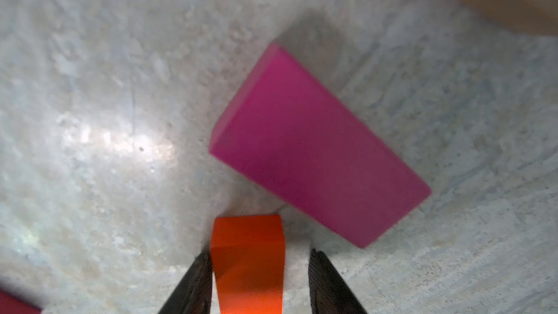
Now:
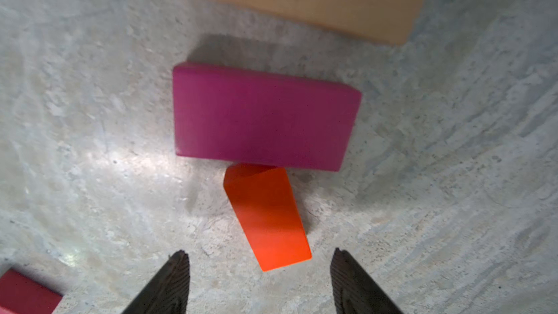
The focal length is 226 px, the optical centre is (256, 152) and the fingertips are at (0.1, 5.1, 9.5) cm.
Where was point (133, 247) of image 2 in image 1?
[146, 258]
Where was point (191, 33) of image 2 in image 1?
out of view
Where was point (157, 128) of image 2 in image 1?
[209, 110]
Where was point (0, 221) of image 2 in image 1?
out of view
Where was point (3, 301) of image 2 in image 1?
out of view
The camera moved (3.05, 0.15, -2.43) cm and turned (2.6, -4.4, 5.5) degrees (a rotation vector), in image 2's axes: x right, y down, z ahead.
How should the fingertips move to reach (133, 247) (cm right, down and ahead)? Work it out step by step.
In image 1: (146, 258)
Lens distortion: small
With the camera's turn undone = (146, 258) rotated by (-2.6, 4.4, -5.5) degrees = (175, 276)
Disparity in x = 175 - 133 = 42 px
Pixels from centre = 175 - 256 = -81 px
Depth = (focal length * move right - pixels from centre * move ahead) / disparity = (226 * 3.05 - (-81) * (-2.43)) / 42 = (689.3 - 196.83) / 42 = 492.47 / 42 = 11.7 cm
Right of the camera ≈ -6.4 cm
Down from the camera ≈ 4.6 cm
From the fingertips = (right, down, depth) - fingertips = (-6.4, 4.6, 11.7) - (0.1, 5.1, 9.5) = (-6.5, -0.5, 2.2) cm
Between the fingers? no
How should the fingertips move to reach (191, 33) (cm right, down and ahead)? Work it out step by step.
In image 1: out of view, so can't triangulate
Estimated depth ≈ 7.8 cm
Right of the camera ≈ -2.3 cm
Down from the camera ≈ -3.8 cm
From the fingertips = (right, down, depth) - fingertips = (-2.3, -3.8, 7.8) - (0.1, 5.1, 9.5) = (-2.4, -8.9, -1.7) cm
Between the fingers? no
